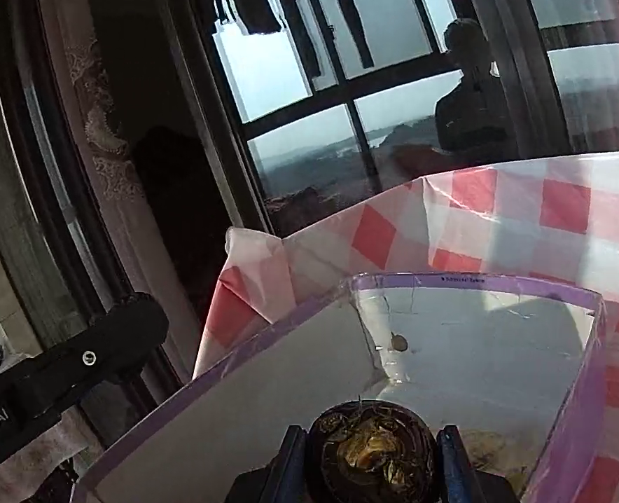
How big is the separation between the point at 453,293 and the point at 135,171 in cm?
116.5

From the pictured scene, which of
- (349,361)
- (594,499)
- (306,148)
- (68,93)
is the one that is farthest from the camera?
(68,93)

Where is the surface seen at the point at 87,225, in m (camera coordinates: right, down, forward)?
(-0.606, -0.095, 1.071)

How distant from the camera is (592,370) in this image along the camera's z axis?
0.180m

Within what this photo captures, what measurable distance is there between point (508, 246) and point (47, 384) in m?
0.474

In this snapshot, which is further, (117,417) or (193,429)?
(117,417)

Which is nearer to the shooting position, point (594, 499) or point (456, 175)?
point (594, 499)

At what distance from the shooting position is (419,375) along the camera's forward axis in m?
0.392

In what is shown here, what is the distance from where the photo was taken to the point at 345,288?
0.399m

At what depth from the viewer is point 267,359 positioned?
359 millimetres

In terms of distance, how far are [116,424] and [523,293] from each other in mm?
1678

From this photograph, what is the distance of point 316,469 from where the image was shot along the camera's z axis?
103mm

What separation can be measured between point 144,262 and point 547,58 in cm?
114.3

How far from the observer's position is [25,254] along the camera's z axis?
1.471 metres

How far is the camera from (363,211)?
0.469 meters

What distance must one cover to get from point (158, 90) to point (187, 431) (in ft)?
3.637

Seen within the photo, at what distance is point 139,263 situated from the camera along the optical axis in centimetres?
122.9

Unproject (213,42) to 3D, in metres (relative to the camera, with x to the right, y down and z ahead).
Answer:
(-0.188, -0.397, 0.735)

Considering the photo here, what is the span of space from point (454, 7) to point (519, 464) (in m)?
0.572

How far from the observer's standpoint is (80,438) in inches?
56.09

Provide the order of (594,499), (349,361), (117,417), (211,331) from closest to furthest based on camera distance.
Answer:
(594,499) < (211,331) < (349,361) < (117,417)

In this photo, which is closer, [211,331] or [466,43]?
[211,331]

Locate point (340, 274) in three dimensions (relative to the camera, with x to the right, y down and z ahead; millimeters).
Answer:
(32, 24, 442)
